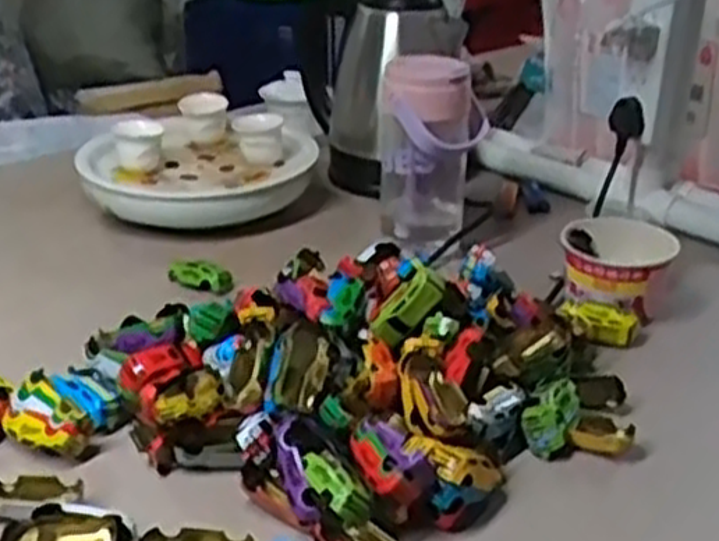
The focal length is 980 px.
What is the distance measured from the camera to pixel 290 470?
1.974ft

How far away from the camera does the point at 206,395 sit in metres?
0.66

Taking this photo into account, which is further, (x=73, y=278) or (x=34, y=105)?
(x=34, y=105)

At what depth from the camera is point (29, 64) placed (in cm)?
235.4

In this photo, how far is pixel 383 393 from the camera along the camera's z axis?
26.07 inches

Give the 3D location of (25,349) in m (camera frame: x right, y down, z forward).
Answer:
(-0.251, 0.059, 0.744)

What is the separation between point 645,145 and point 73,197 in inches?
21.87

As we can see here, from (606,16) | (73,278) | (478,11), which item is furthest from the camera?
(478,11)

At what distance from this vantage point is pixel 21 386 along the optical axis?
2.221 feet

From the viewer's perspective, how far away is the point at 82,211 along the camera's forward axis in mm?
972

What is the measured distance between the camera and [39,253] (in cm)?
94.2

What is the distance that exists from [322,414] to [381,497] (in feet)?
0.27

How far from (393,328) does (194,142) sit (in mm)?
480

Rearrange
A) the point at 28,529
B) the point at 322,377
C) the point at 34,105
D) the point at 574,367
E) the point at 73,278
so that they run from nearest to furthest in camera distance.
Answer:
the point at 28,529, the point at 322,377, the point at 574,367, the point at 73,278, the point at 34,105

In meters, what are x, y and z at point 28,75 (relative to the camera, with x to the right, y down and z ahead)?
(-0.781, -0.458, 2.344)

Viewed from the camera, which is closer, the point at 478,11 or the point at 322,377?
the point at 322,377

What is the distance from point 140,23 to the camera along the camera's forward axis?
8.113ft

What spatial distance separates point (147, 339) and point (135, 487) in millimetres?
117

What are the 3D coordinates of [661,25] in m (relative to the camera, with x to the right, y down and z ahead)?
(0.279, -0.226, 0.911)

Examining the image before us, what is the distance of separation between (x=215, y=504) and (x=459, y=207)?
0.43 metres

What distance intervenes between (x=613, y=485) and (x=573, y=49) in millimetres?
579

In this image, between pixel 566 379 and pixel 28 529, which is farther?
pixel 566 379

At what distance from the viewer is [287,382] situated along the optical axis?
0.66m
